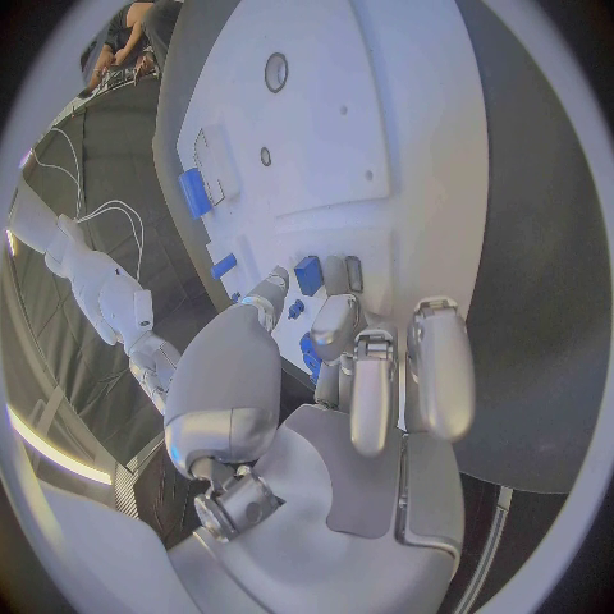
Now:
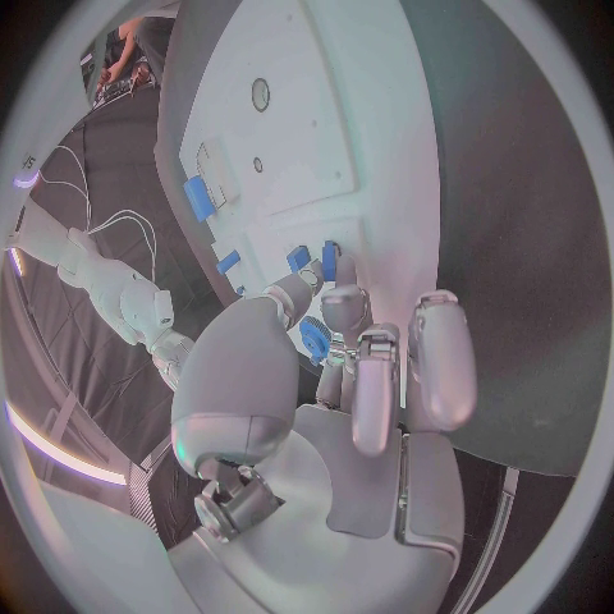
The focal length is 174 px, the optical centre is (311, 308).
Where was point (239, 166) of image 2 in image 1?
[243, 158]
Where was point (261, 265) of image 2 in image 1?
[260, 272]
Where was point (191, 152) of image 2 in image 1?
[189, 141]
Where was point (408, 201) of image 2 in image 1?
[450, 218]
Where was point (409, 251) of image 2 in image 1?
[443, 275]
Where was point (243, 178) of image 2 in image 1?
[246, 172]
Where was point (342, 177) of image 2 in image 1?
[374, 179]
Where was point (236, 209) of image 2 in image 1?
[235, 207]
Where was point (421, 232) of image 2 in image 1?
[460, 255]
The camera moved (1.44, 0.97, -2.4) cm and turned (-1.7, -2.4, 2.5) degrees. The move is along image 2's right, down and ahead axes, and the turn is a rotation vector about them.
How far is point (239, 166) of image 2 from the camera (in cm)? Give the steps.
Same point in image 1: (243, 158)
Lens distortion: too large to triangulate
Estimated depth ≈ 15.9 cm
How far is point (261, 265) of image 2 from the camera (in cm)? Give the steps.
Same point in image 1: (260, 272)
Lens distortion: too large to triangulate
Estimated depth ≈ 25.4 cm
